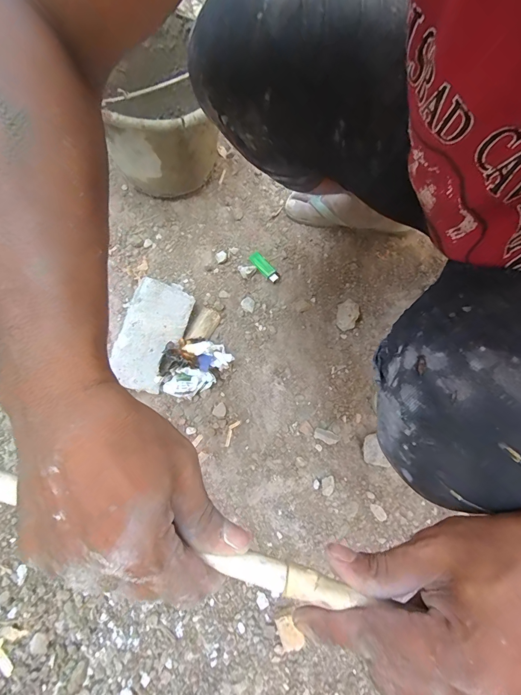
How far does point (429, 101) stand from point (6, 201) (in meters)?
0.270

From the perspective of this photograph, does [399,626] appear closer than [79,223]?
Yes

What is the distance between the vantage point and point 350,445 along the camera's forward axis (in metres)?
0.595

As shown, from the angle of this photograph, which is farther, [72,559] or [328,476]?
[328,476]

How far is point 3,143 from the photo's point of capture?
168 mm

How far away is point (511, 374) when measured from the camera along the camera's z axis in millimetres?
183

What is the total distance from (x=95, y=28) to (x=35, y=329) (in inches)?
6.65

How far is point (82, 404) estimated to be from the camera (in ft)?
0.536

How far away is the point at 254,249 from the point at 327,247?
0.152m

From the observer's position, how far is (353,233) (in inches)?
27.65

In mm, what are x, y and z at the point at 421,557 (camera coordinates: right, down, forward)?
(87, 114, 179)

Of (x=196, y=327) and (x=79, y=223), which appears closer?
(x=79, y=223)

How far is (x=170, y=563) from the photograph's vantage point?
0.523ft

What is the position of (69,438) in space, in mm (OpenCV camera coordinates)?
(-91, 43, 157)

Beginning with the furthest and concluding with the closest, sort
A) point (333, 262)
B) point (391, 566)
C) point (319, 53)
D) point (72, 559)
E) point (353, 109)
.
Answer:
point (333, 262) > point (353, 109) > point (319, 53) > point (391, 566) > point (72, 559)

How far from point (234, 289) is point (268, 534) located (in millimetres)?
452

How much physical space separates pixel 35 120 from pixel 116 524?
0.678 feet

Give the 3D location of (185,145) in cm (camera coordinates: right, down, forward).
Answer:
(-13.7, -36.6, 60.0)

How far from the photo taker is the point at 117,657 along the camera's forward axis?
20.36 inches

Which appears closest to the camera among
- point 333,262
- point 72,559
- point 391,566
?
point 72,559

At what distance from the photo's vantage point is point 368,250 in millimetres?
692

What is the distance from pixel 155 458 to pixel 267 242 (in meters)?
0.609

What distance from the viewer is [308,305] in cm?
65.5
